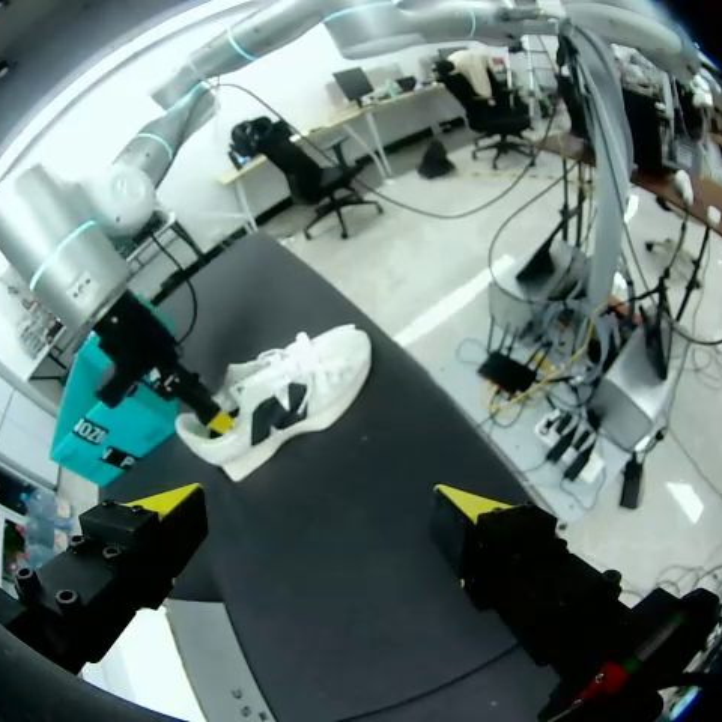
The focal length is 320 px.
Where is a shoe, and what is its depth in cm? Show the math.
Position in the image: (294, 391)
Endpoints: (192, 449), (370, 342)
Apparent span = √((370 − 192)² + (449 − 342)²) = 208 px
Real span ≈ 27.6 cm
Depth = focal length × real span ÷ apparent span = 320 × 27.6 ÷ 208 = 42.5 cm
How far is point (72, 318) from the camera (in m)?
0.235
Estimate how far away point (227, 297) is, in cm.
79.5
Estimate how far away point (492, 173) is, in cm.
203.9
